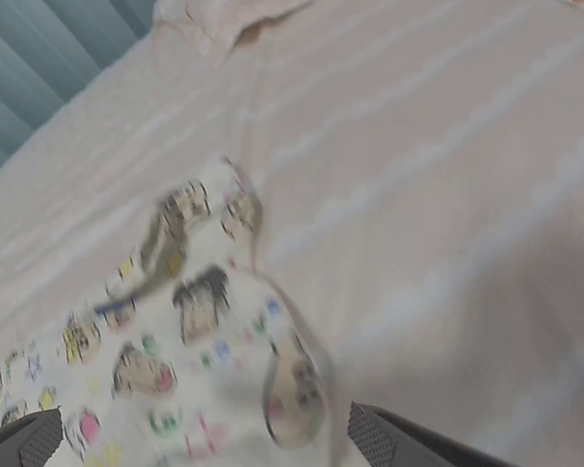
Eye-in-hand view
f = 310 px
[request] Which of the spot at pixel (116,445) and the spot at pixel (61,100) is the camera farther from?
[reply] The spot at pixel (61,100)
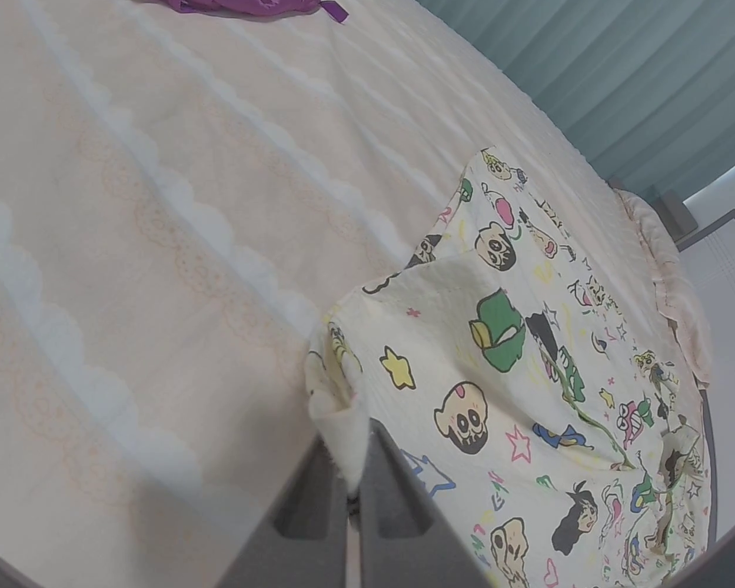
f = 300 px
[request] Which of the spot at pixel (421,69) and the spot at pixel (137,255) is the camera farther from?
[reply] The spot at pixel (421,69)
